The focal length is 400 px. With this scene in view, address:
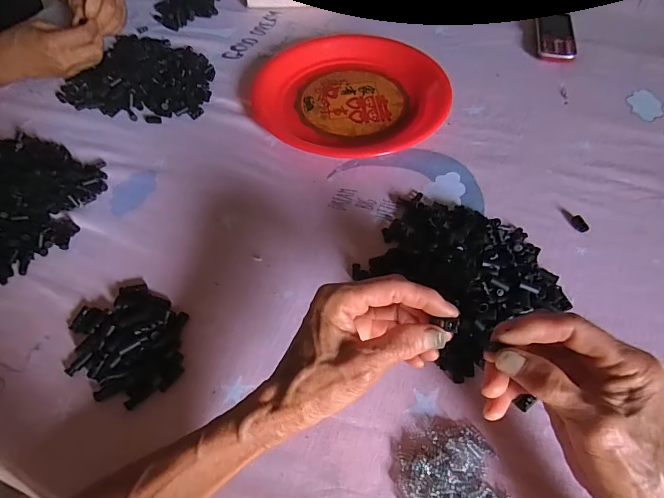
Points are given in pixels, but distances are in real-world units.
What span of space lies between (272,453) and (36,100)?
607 millimetres

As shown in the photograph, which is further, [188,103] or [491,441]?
[188,103]

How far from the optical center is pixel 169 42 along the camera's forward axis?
663 millimetres

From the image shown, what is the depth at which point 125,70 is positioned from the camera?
588mm

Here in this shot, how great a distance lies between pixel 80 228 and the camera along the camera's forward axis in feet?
1.434

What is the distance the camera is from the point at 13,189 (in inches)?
17.54

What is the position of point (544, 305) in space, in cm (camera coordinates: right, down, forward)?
(19.6, 5.2, 36.5)

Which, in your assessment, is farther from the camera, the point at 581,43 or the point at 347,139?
the point at 581,43

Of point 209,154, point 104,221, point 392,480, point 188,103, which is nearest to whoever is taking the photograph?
point 392,480

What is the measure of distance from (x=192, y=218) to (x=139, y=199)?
0.246ft

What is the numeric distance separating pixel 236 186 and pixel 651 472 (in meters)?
0.424

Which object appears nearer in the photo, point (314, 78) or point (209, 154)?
point (209, 154)

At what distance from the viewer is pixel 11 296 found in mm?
391

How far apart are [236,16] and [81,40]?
0.852 feet

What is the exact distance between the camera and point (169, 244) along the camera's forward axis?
421mm

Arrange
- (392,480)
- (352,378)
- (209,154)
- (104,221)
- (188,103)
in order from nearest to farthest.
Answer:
(352,378)
(392,480)
(104,221)
(209,154)
(188,103)

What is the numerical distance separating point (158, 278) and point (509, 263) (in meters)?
0.345

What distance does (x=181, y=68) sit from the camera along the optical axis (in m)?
0.588

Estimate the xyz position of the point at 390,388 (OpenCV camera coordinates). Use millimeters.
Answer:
(49, 118, 335)

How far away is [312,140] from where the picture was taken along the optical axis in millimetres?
508

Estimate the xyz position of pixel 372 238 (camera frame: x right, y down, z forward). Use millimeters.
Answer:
(42, -11, 418)

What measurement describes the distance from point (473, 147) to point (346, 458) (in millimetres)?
379

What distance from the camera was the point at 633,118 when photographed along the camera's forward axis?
51.2cm
